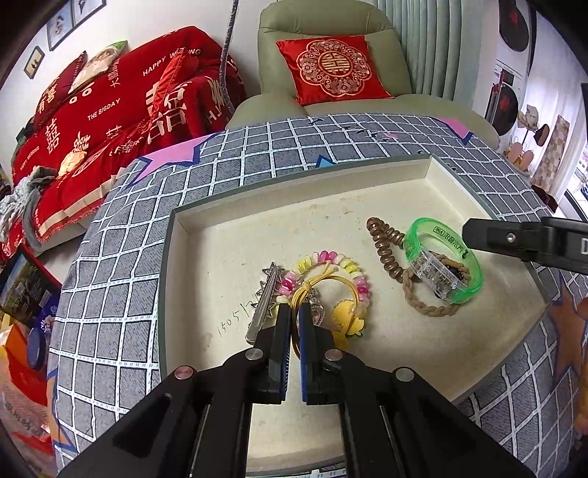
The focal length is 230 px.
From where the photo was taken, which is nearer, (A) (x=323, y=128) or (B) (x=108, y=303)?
(B) (x=108, y=303)

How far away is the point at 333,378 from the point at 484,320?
0.15 m

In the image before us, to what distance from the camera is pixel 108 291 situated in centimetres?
17.6

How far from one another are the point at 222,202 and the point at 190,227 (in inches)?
1.60

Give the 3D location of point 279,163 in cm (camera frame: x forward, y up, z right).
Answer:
(27.3, 11.3, -2.2)

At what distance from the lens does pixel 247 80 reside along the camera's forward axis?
1.10 metres

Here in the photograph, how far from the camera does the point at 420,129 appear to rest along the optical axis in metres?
0.33

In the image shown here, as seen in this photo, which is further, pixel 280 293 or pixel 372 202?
pixel 372 202

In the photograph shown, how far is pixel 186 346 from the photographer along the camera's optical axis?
135 millimetres

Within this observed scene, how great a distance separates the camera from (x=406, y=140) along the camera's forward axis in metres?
0.30

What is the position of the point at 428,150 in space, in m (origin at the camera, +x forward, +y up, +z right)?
(0.283, 0.157, 0.205)

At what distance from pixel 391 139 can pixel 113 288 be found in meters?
0.42

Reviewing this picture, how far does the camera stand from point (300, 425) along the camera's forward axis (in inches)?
4.22

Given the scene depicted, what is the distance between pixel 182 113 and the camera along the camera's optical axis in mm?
589

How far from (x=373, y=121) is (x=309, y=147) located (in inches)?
6.38

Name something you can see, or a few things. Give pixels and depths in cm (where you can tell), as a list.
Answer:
- cream tray (294, 206): 21.7 cm
- yellow elastic cord (311, 282)

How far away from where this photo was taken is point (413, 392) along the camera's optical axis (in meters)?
0.05

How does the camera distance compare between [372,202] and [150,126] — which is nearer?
[372,202]
